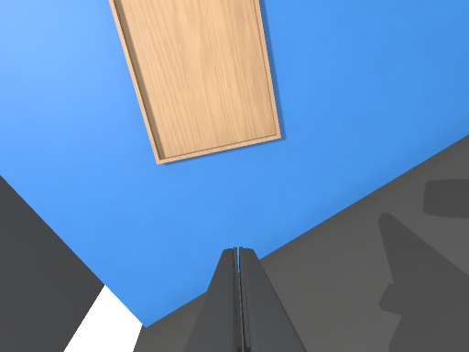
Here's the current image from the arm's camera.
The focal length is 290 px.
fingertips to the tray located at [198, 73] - Left: 3.7 cm; up: 1.5 cm; forward: 29.0 cm.
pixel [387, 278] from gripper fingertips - 23.3 cm.
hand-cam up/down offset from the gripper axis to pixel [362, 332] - Down: 15.9 cm.
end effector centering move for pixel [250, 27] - Right: 2.6 cm; up: 6.4 cm.
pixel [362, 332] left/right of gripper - Right.
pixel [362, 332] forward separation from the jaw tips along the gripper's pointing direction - 6.9 cm.
